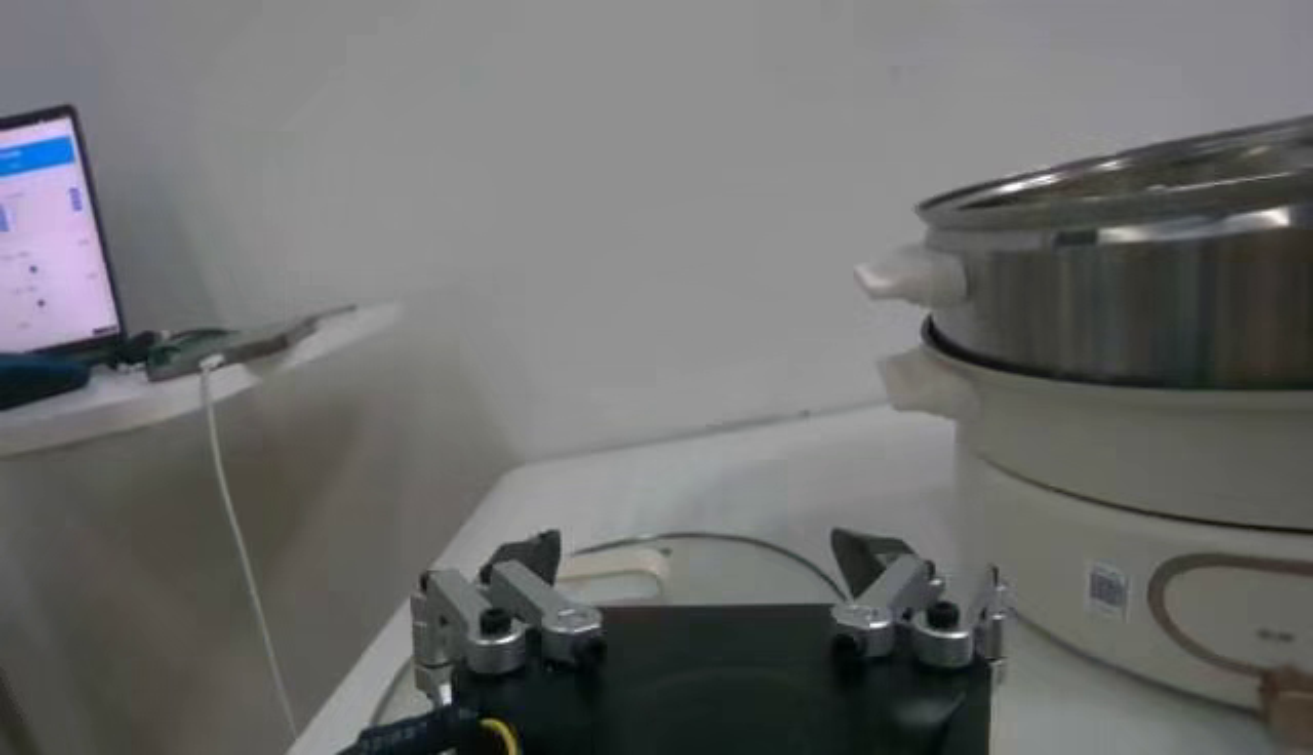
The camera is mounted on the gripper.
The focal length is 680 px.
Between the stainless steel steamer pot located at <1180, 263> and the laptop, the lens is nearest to the stainless steel steamer pot.
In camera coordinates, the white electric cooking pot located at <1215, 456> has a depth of 24.8 centimetres.
